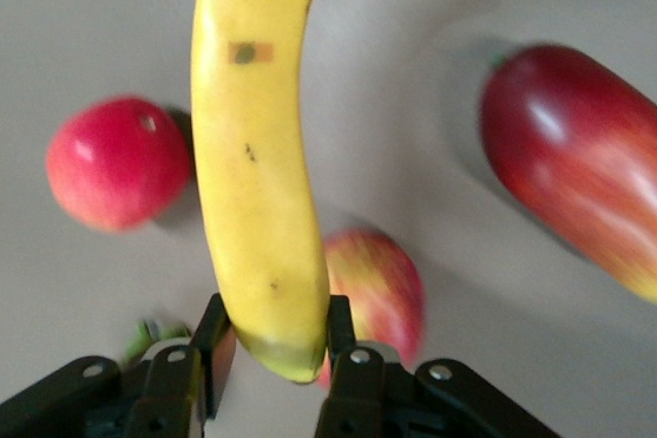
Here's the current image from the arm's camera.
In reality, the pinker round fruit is 77 mm wide.
